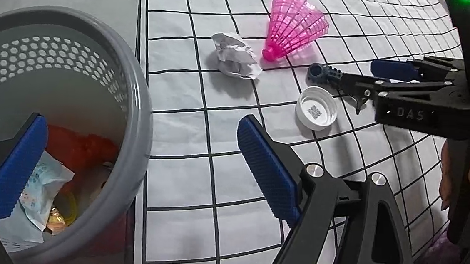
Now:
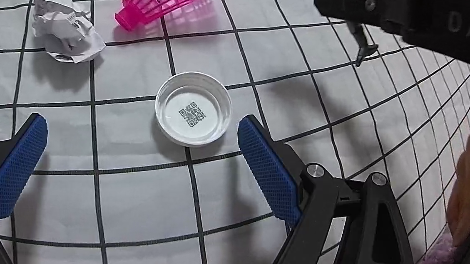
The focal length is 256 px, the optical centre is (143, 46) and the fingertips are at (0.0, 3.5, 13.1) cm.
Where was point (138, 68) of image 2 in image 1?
[280, 85]
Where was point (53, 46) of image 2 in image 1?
[226, 68]
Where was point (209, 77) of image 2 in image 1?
[323, 90]
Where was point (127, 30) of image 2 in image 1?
[268, 61]
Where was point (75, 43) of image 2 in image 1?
[245, 67]
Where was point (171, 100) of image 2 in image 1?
[303, 104]
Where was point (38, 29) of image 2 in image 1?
[225, 56]
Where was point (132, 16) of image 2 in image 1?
[276, 52]
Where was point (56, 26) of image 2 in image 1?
[238, 55]
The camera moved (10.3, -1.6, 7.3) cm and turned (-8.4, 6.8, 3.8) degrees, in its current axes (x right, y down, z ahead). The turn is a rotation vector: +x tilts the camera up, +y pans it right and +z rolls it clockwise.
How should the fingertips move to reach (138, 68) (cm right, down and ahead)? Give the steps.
In image 1: (280, 85)
Lens distortion: too large to triangulate
Depth by eye: about 15.0 cm
Right of the camera = (x - centre x) * depth / focal length = (138 - 143) * 15.0 / 256 = -0.3 cm
Down from the camera = (y - centre y) * depth / focal length = (68 - 46) * 15.0 / 256 = 1.3 cm
From the fingertips = (right, down, depth) - fingertips = (-0.3, 1.3, 15.0) - (0.0, 3.5, 13.1) = (-0.3, -2.2, 1.9) cm
Between the fingers? no
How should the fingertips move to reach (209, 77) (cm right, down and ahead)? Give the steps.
In image 1: (323, 90)
Lens distortion: too large to triangulate
Depth by eye: about 13.5 cm
Right of the camera = (x - centre x) * depth / focal length = (209 - 143) * 13.5 / 256 = 3.5 cm
Down from the camera = (y - centre y) * depth / focal length = (77 - 46) * 13.5 / 256 = 1.6 cm
From the fingertips = (right, down, depth) - fingertips = (3.5, 1.6, 13.5) - (0.0, 3.5, 13.1) = (3.5, -1.9, 0.4) cm
Between the fingers? maybe
